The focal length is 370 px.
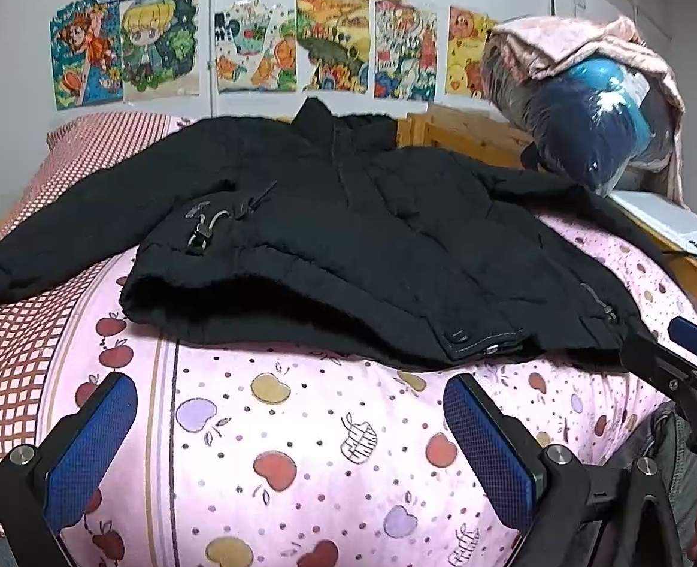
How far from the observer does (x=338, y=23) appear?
1002mm

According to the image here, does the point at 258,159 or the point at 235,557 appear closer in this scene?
the point at 235,557

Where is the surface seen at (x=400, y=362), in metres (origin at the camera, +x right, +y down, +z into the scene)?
(0.029, 0.042, 0.195)

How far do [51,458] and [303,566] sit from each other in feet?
0.395

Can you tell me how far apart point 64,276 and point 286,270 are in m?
0.196

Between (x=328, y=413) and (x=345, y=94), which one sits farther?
(x=345, y=94)

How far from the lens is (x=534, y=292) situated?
0.242 m

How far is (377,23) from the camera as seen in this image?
103.8cm

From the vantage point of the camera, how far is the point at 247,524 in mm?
126

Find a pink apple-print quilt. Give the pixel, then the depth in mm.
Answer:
(297, 452), 148 mm

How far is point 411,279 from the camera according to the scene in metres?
0.228

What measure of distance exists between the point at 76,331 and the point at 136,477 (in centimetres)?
10.3

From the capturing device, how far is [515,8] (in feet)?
3.658

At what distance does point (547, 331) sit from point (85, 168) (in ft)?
1.838

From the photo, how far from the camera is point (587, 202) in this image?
43.0cm

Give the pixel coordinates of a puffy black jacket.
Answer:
(356, 237)

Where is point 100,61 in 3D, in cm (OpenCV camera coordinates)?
(-75.8, -71.2, 80.8)

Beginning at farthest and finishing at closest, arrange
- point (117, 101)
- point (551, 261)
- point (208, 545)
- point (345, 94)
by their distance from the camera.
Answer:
point (345, 94)
point (117, 101)
point (551, 261)
point (208, 545)

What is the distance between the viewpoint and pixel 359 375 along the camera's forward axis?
7.30 inches
